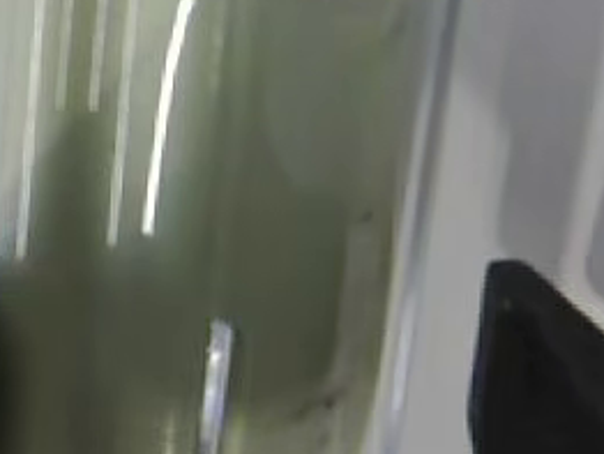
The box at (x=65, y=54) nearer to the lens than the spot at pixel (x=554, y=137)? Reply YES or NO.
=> YES
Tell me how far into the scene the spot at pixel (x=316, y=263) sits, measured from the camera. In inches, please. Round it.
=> 4
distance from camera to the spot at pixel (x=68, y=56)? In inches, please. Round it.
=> 4
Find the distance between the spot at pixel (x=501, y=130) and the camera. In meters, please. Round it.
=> 0.15
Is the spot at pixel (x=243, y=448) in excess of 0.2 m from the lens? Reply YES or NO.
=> NO
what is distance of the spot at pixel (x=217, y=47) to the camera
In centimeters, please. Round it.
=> 9
